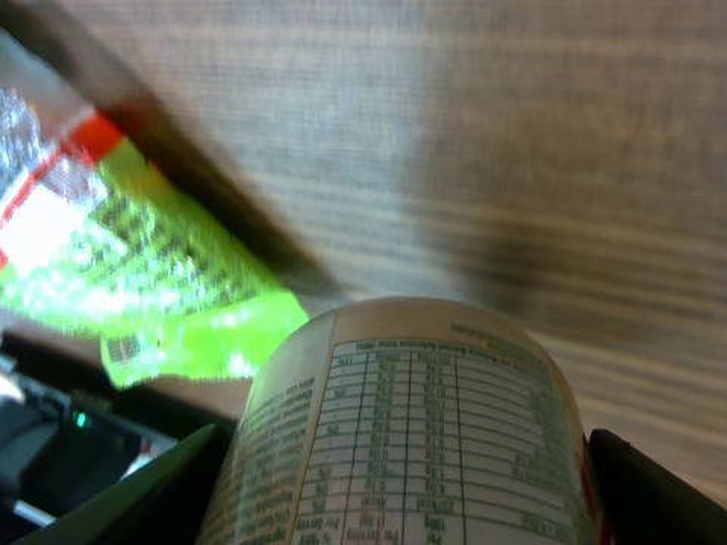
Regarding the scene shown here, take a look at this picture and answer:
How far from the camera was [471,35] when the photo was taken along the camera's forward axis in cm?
7.2

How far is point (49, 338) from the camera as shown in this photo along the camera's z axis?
0.383 m

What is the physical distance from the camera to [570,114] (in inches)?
2.91

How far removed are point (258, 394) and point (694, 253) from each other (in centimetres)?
8.1

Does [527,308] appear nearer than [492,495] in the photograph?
No

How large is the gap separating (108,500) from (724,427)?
0.432 ft

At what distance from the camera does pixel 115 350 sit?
218mm

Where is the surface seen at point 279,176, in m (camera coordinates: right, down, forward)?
(-0.019, -0.023, 0.118)

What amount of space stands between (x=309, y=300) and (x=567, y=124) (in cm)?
10.2

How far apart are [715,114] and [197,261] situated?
11.6 cm

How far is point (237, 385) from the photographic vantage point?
10.47 inches

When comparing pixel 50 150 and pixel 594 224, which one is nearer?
pixel 594 224

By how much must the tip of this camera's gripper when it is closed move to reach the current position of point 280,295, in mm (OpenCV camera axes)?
(-31, -28, 45)

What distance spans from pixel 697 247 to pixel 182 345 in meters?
0.161

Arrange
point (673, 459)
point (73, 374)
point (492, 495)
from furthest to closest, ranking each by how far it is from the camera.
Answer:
1. point (73, 374)
2. point (673, 459)
3. point (492, 495)

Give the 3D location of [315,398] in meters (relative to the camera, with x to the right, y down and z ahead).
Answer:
(-0.007, 0.019, 0.073)

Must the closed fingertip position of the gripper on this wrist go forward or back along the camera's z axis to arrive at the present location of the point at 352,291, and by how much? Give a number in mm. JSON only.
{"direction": "forward", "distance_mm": 48}

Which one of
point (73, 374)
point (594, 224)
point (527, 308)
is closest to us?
point (594, 224)

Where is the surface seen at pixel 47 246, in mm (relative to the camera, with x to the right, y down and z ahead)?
(-81, -7, 133)

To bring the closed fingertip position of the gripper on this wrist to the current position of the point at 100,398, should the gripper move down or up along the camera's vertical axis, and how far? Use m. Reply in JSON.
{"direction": "down", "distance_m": 0.057}

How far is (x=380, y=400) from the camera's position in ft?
0.228

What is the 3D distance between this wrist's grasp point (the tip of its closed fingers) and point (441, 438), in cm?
3.3

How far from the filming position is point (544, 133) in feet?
0.258

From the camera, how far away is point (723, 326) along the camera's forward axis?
3.57 inches

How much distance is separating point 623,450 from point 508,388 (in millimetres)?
25

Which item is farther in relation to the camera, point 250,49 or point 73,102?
point 73,102

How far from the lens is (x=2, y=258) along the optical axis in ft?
0.466
